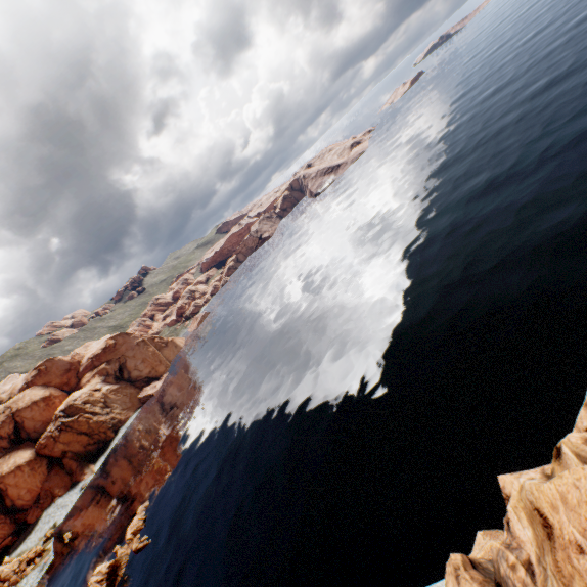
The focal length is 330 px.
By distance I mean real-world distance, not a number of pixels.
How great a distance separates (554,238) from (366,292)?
2306 cm

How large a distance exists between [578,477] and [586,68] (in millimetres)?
71621

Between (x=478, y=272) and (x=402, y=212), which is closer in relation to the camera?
(x=478, y=272)

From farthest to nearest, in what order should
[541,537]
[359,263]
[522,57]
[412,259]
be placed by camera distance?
[522,57], [359,263], [412,259], [541,537]

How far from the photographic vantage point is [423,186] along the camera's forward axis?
63.8 metres

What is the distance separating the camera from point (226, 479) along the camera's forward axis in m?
39.8

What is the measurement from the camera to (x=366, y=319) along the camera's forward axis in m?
43.9

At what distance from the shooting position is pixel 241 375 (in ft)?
195

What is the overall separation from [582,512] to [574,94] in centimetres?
6423

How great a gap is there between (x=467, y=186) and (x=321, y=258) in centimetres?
3330

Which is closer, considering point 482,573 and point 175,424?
point 482,573

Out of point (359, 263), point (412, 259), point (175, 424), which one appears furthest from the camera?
point (175, 424)

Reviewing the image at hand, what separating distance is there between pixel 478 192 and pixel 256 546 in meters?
51.2

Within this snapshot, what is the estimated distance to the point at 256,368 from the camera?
188ft

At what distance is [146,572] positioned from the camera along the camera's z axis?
37477 millimetres

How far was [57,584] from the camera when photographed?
166 ft

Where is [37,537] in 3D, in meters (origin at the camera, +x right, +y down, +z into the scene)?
(-57.44, 54.74, 71.57)

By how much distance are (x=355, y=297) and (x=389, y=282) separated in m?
6.02

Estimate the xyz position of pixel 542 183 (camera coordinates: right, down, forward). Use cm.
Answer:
(2895, -1274, 3874)

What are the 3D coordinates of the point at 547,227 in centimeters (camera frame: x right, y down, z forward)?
(2518, -650, 3295)

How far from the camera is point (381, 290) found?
46466 millimetres

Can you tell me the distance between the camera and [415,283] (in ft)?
138

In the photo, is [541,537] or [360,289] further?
[360,289]
